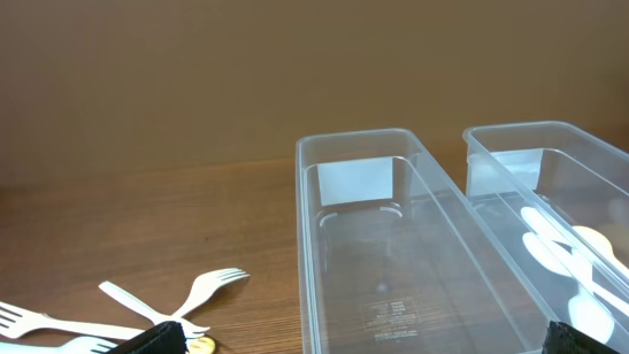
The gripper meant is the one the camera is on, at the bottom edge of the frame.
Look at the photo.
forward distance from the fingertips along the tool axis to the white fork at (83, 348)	5 inches
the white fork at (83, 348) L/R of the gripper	Left
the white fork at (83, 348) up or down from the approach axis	Down
